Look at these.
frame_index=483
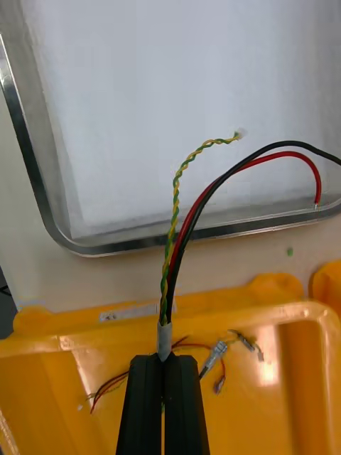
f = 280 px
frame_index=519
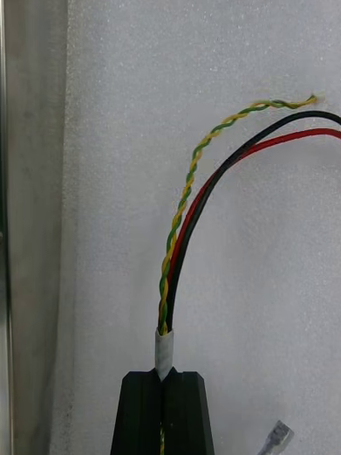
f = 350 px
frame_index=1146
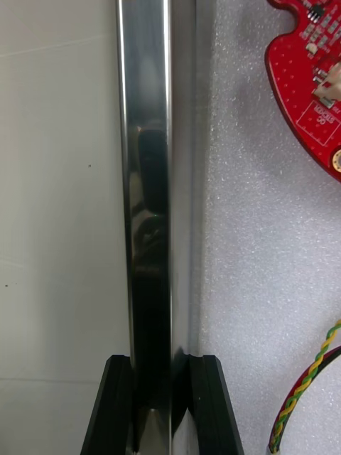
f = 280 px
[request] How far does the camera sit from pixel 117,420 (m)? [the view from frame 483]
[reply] about 0.322 m
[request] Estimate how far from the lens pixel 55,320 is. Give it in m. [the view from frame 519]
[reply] about 0.137 m
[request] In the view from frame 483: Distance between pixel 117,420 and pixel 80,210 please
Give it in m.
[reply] about 0.250 m
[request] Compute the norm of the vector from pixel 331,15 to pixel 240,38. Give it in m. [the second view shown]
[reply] about 0.030 m
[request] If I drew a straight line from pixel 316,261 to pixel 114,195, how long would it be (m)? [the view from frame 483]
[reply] about 0.194 m
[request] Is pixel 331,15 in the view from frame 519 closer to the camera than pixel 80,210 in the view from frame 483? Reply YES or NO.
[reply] YES
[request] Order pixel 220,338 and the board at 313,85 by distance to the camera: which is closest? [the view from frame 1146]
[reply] the board at 313,85
